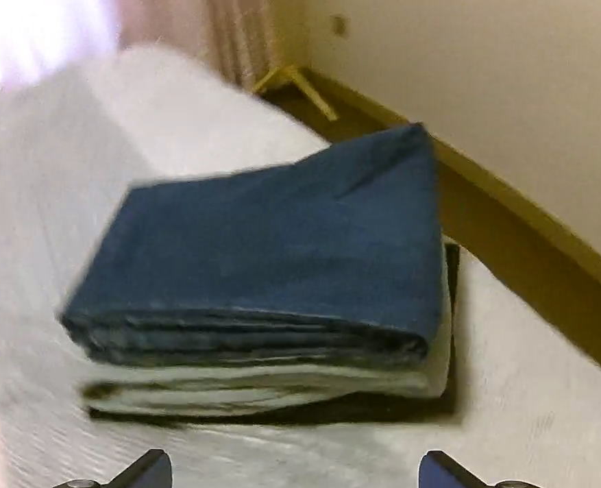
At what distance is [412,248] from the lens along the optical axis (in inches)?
16.03

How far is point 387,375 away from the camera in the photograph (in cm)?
37.3

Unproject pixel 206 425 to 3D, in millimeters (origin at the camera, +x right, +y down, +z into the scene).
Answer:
(-79, 151, 405)

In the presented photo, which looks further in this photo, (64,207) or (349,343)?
(64,207)

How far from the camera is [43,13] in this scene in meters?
1.448

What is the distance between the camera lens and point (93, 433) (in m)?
0.410

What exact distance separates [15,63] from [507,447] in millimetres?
1784

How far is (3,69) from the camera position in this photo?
4.827ft

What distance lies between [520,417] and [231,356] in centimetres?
24.7

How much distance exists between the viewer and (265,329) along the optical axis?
1.225 feet

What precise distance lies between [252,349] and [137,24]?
1667 mm

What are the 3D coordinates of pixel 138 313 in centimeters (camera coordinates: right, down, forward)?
(-12.6, 5.2, 38.2)

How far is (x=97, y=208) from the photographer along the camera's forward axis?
646mm

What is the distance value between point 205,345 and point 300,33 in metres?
1.823

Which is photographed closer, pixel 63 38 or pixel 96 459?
pixel 96 459

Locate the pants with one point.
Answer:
[277, 254]

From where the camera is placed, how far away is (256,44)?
6.298 feet

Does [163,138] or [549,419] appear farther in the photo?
[163,138]
